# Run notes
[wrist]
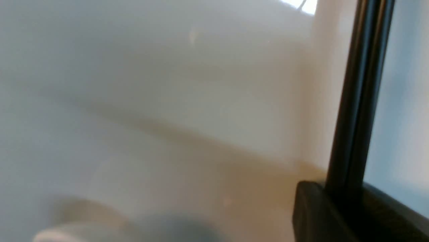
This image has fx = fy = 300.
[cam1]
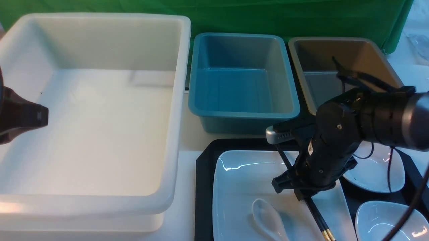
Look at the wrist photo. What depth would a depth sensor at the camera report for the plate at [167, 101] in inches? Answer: 4.8in
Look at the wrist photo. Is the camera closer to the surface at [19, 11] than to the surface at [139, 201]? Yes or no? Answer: yes
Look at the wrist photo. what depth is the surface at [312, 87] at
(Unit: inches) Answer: 4.8in
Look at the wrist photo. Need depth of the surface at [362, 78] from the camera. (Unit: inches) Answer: 4.3in
